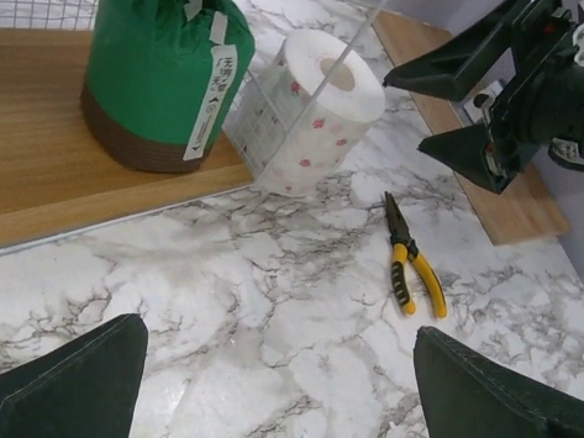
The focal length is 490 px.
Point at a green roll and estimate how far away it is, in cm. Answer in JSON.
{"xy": [172, 45], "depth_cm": 31.3}
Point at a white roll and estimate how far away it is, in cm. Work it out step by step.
Location: (350, 105)
Edges: (259, 80), (346, 153)
Apparent span = √((346 − 259)² + (153 − 80)²) = 114 px
Real span ≈ 10.1 cm
Depth = focal length × real span / apparent span = 490 × 10.1 / 114 = 43.4 cm
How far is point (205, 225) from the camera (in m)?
0.428
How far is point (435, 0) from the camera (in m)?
0.867
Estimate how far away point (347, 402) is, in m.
0.420
